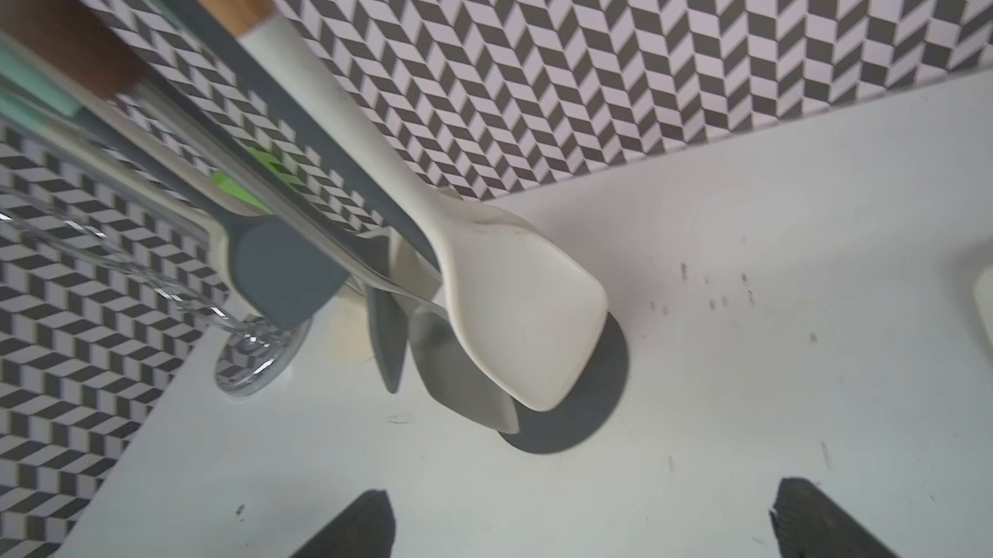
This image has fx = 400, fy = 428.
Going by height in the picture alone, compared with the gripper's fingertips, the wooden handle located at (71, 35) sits higher.
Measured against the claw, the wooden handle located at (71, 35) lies left.
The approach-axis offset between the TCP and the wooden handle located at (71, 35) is 7 centimeters.
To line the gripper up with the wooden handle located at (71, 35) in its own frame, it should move 15 centimeters to the left and 9 centimeters up.
